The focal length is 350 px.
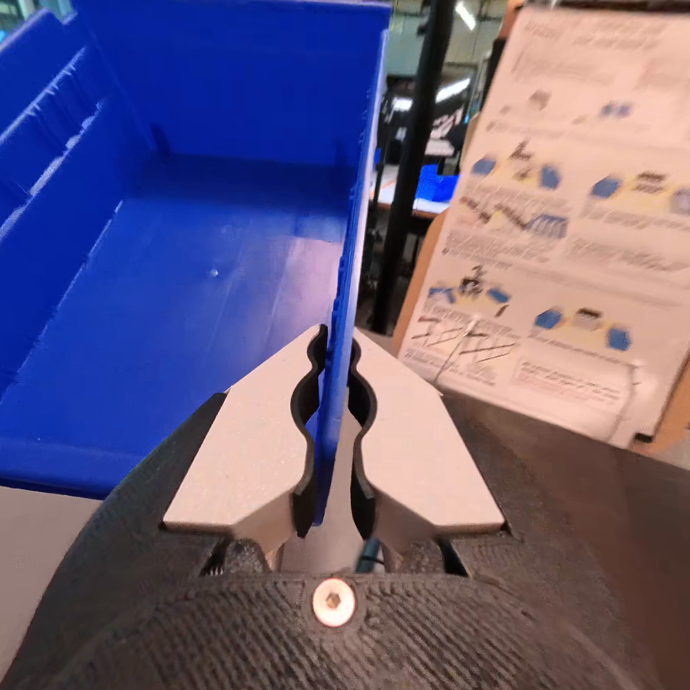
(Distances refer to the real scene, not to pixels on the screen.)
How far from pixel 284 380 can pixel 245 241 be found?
19.9cm

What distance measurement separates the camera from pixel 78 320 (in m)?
0.227

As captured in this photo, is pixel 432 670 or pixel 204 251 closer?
pixel 432 670

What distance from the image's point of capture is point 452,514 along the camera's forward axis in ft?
0.213

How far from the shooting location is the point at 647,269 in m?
0.396

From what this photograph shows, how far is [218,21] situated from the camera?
0.789ft

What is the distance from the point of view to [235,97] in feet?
0.904

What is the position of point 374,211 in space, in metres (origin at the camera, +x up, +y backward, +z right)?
(0.612, -1.640, 0.133)

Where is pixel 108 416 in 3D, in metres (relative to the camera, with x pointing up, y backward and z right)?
(-0.042, -0.198, -0.137)

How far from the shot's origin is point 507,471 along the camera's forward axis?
0.242 ft

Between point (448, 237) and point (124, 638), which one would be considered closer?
point (124, 638)

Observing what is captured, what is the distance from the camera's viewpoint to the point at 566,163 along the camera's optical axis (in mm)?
417

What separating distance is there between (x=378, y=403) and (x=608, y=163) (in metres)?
0.474

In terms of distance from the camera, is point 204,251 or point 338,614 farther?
point 204,251

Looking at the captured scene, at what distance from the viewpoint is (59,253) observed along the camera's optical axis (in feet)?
0.757

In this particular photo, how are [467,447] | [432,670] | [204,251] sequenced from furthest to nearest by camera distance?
1. [204,251]
2. [467,447]
3. [432,670]

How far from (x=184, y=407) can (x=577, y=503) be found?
49.5 centimetres

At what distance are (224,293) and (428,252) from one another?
30.5 centimetres

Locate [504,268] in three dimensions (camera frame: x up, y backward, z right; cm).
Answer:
(9.3, -43.9, 19.4)

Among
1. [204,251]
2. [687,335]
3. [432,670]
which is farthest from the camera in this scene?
[687,335]

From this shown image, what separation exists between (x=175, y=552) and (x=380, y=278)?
0.865 meters

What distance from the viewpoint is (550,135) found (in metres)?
0.422

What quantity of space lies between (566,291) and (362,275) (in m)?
1.497
